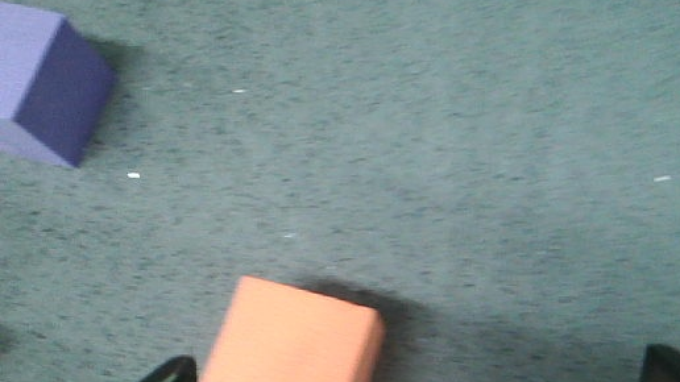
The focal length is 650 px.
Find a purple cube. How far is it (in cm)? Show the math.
Position in the image: (57, 83)
Edge pixels: (57, 13), (57, 163)
Size in pixels = 163 - 13 = 150 px
Real size ≈ 7.9 cm
Distance from the camera = focal length · real size / size in pixels = 650 · 7.9 / 150 = 34.2 cm
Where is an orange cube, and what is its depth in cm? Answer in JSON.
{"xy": [291, 362], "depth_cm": 27.2}
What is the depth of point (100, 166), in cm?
36.6
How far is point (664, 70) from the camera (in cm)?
38.4
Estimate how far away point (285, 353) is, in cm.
27.3
